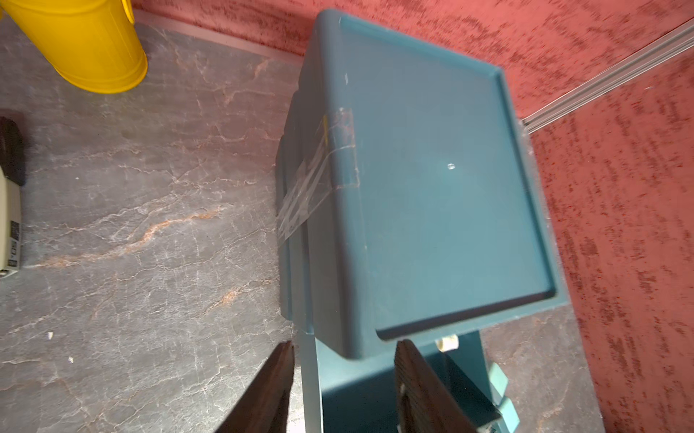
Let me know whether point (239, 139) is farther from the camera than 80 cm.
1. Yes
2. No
2
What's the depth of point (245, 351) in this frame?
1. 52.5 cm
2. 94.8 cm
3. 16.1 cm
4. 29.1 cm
4
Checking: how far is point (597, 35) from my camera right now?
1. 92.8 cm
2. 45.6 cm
2
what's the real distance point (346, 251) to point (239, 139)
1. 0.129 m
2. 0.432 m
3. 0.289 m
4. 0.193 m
3
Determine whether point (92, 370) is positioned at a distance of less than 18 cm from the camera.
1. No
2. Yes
1
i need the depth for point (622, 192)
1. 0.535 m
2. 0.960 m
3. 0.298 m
1
